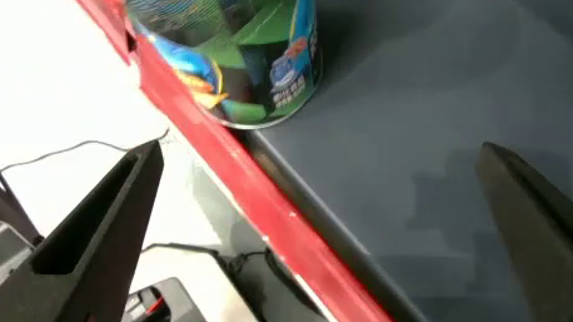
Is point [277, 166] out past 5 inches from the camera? yes
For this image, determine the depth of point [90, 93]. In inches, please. The z-distance from the camera to point [90, 93] is 51.2 inches.
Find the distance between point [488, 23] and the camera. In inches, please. The distance from the camera to point [488, 23] is 7.6 inches.
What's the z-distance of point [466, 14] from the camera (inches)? Looking through the camera, point [466, 14] is about 7.7 inches away.
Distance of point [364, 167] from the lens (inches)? From the viewpoint of this photo, point [364, 167] is 7.1 inches away.
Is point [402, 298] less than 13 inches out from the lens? yes
